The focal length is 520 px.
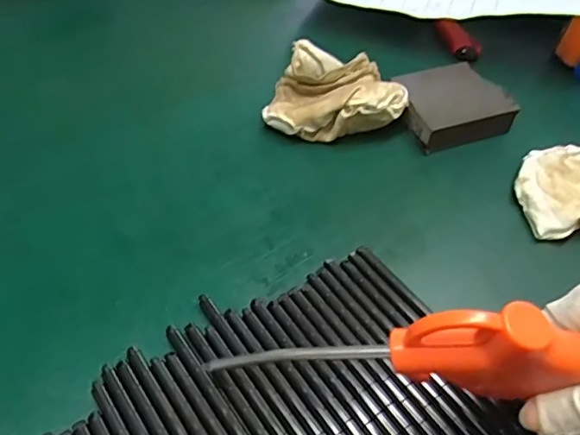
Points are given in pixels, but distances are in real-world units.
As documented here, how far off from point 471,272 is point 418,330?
152 mm

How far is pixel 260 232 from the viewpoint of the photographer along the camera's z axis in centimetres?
35.4

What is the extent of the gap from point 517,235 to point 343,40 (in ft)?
0.963

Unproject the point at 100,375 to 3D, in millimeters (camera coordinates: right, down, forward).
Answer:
(-103, 86, 282)

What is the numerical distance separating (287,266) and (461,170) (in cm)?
16.6

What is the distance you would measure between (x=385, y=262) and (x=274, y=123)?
14.5 centimetres

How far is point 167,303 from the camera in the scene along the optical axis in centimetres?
31.3

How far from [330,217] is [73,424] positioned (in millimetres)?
201

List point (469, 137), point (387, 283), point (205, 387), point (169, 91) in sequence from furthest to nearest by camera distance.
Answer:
1. point (169, 91)
2. point (469, 137)
3. point (387, 283)
4. point (205, 387)

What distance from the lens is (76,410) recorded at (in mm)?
272

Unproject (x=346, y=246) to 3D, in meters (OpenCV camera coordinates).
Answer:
(0.038, 0.019, 0.350)

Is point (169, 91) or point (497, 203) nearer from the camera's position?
point (497, 203)

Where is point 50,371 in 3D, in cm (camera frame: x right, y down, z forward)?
(-13.2, 8.5, 28.6)

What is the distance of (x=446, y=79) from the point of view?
442 millimetres

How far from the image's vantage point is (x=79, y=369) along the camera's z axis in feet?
0.938

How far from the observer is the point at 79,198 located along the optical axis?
37.1 centimetres

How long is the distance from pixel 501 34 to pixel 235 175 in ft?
1.068

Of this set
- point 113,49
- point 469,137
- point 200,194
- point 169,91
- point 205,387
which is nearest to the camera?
point 205,387

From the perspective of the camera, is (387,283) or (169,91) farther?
(169,91)

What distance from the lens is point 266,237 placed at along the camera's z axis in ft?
1.153

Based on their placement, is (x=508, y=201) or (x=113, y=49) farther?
(x=113, y=49)

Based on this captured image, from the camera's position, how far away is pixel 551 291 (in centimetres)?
34.6

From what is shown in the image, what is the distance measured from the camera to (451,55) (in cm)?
51.5
